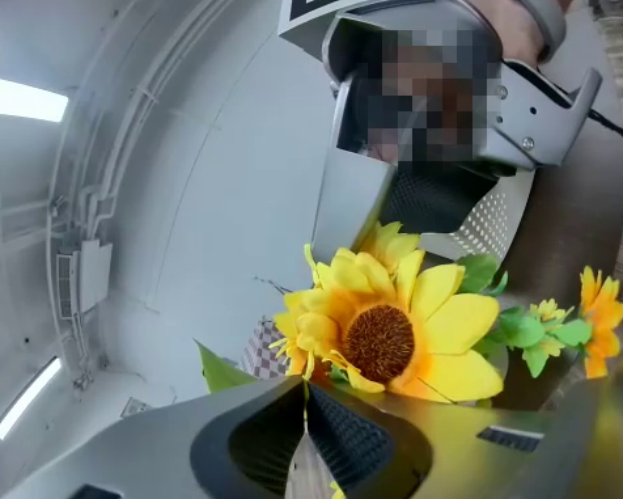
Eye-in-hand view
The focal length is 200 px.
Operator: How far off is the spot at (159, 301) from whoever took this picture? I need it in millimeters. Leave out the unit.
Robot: 2237
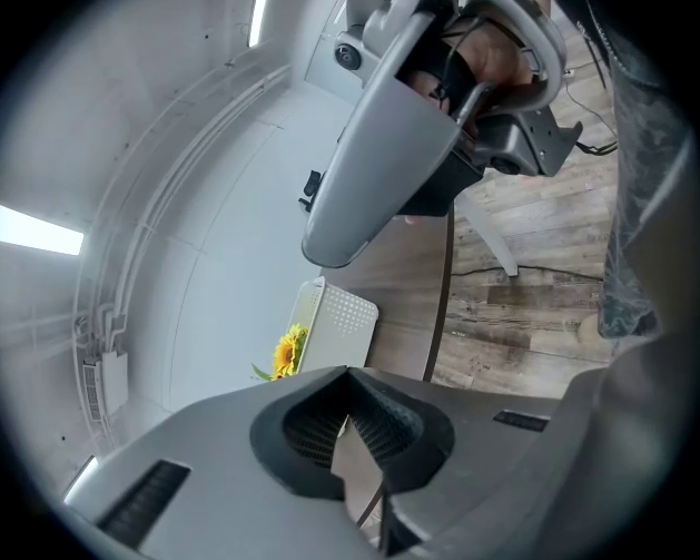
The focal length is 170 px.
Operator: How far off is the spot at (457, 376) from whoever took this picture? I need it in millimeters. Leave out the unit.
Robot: 690
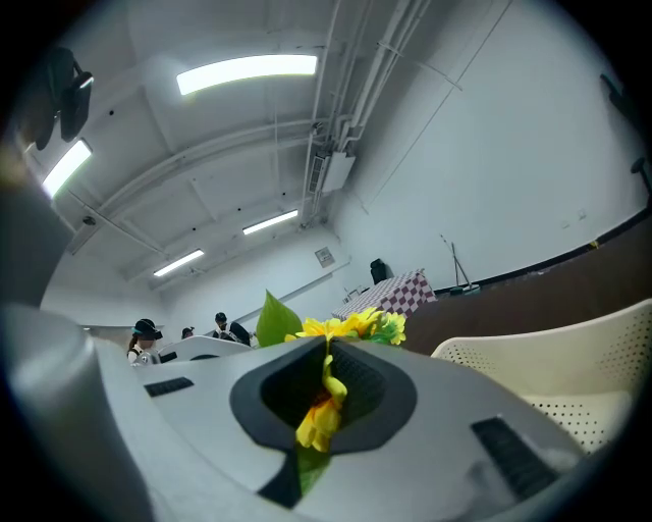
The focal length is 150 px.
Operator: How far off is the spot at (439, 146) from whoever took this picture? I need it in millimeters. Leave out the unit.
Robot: 1321
